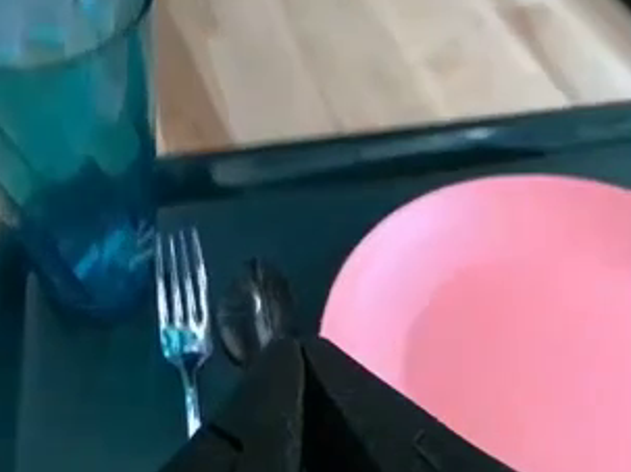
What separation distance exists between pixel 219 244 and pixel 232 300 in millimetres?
40

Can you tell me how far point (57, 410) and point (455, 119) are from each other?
0.993 feet

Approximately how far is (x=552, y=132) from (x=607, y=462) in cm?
20.0

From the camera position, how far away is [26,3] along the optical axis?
0.258 m

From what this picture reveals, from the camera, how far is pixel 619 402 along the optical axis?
32.2cm

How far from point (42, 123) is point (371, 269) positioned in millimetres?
176

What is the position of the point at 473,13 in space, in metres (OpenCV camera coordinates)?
(0.119, -0.171, 0.537)

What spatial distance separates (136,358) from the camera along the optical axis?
31.7 cm

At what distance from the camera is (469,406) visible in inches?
12.28

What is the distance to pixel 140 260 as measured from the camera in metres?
0.321

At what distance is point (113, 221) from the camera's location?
0.934 ft

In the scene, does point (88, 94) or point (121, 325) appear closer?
point (88, 94)

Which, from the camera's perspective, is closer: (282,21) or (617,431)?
(617,431)

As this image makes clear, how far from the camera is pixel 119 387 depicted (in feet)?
1.006

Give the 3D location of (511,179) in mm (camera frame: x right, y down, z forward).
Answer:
(105, -30, 381)

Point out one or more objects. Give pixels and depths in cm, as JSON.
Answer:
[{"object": "dark spoon", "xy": [255, 308], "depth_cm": 32.9}]

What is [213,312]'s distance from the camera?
337mm
